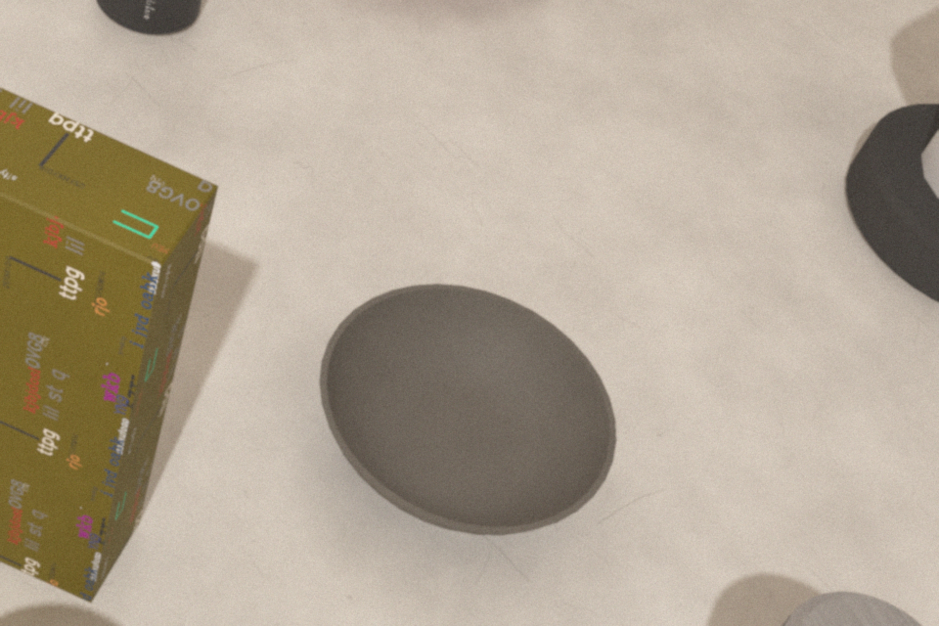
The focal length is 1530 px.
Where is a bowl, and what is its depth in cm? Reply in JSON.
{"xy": [467, 409], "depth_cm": 66.5}
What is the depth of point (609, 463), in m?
0.631
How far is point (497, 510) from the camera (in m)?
0.631
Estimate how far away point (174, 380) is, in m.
0.635
